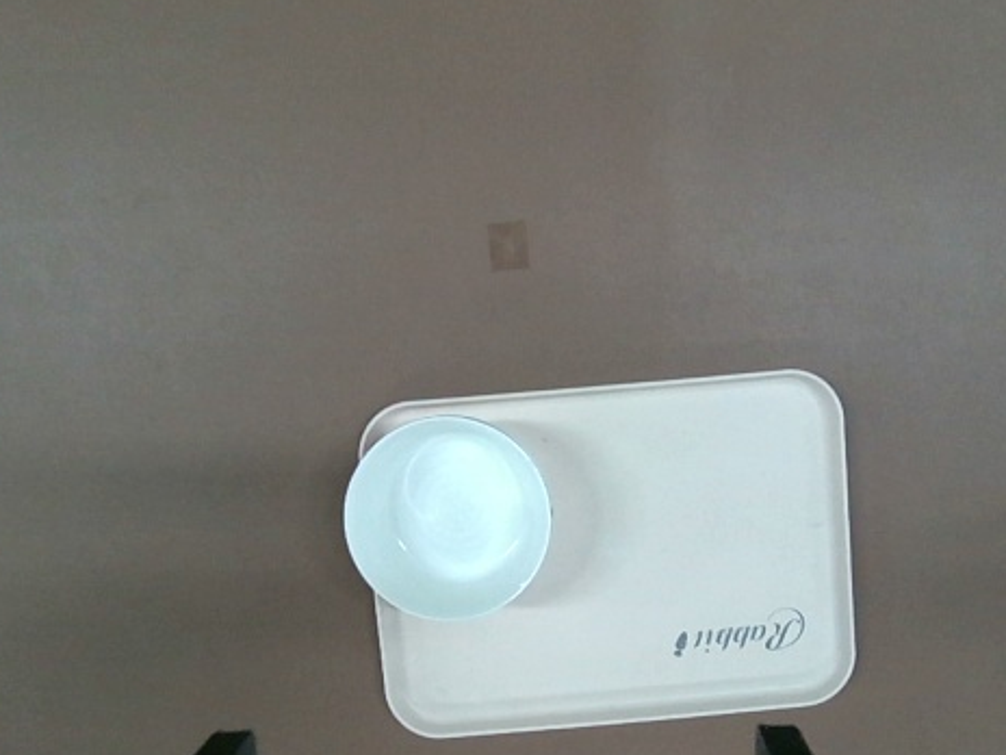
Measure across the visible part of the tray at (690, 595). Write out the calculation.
Real size ≈ 22.2 cm
Edges: (597, 386), (625, 721)
Size in pixels = √((625 − 597)² + (721 − 386)²) = 336 px
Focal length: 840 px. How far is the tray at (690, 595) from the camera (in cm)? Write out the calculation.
Distance = focal length × real size / size in pixels = 840 × 22.2 / 336 = 55.5 cm
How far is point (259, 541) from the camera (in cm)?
54.4
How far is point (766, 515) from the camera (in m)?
0.544
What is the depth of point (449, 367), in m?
0.535
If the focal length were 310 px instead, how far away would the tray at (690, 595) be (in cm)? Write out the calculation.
Distance = focal length × real size / size in pixels = 310 × 22.2 / 336 = 20.5 cm
